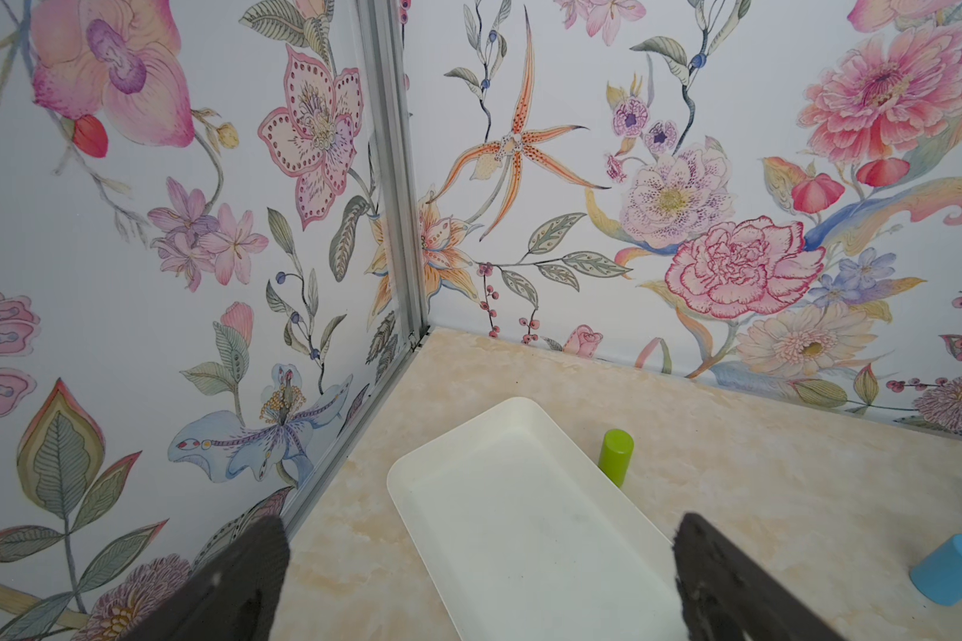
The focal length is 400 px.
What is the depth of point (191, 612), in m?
0.066
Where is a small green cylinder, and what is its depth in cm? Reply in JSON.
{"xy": [615, 456], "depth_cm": 40.0}
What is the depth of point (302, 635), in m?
0.324
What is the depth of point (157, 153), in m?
0.274
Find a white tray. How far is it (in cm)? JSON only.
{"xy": [548, 561], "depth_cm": 36.9}
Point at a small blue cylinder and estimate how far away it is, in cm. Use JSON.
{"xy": [938, 574], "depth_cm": 33.7}
